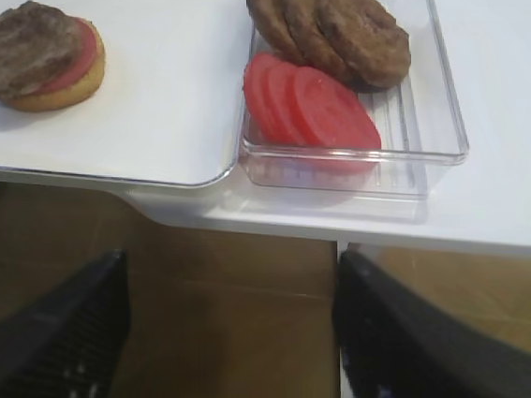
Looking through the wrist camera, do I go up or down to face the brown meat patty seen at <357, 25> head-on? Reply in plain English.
To aim directly at the brown meat patty seen at <357, 25>, the end effector must shift, in its own camera frame, up.

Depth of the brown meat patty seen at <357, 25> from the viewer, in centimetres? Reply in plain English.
The range from the camera to the brown meat patty seen at <357, 25> is 32.3 cm.

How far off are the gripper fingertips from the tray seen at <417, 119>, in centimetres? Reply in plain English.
The Euclidean distance from the gripper fingertips to the tray seen at <417, 119> is 27.2 cm.

